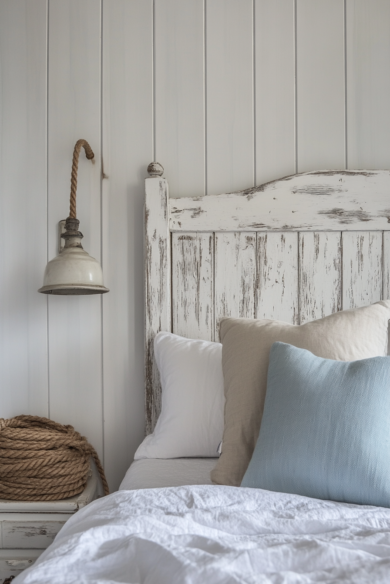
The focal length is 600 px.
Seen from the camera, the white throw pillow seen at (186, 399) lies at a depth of 1.77 m.
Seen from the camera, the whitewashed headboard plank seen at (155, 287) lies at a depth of 1.98 m.
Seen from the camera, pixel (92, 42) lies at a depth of 2.08 m.
